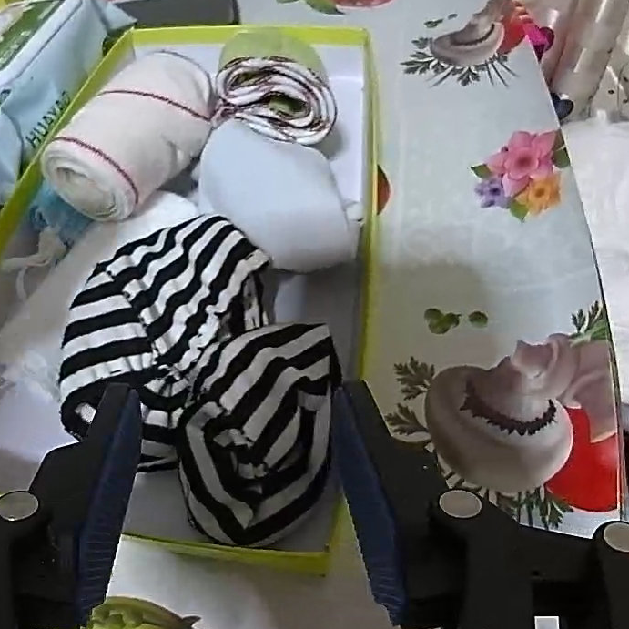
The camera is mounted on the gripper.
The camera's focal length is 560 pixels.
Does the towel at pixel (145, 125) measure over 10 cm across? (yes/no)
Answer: no
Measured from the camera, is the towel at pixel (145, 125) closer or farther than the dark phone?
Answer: closer
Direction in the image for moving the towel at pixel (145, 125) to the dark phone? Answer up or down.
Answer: up
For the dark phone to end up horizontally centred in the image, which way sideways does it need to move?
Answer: right
